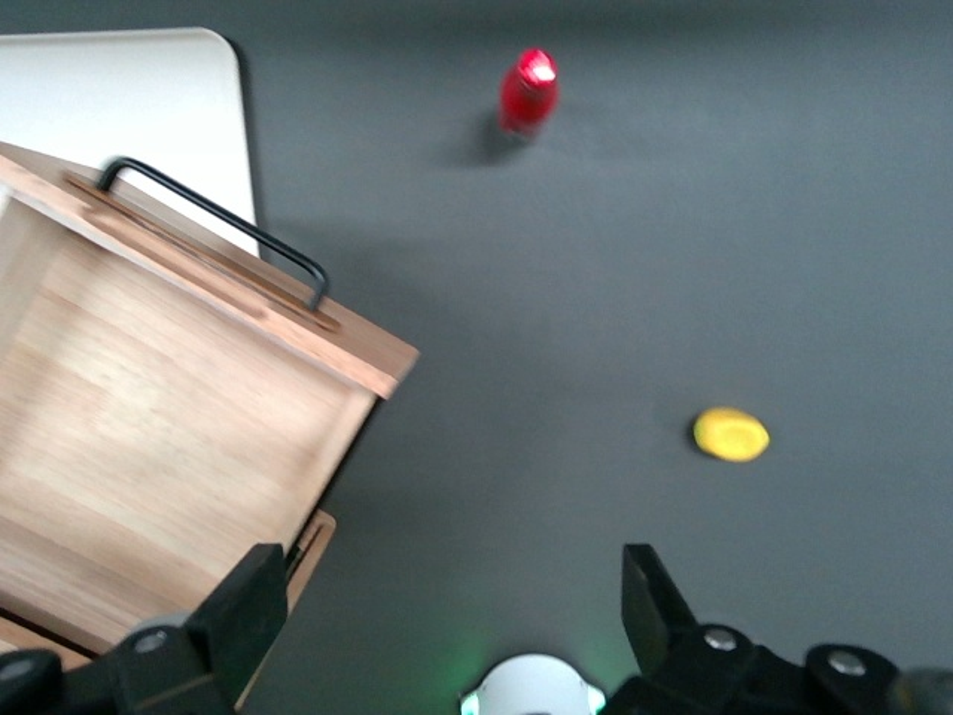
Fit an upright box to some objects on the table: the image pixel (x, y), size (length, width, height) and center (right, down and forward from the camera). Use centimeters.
1. red bottle: [529, 91]; [4.4, 4.1, 18.6]; [4.4, -23.4, 53.7] cm

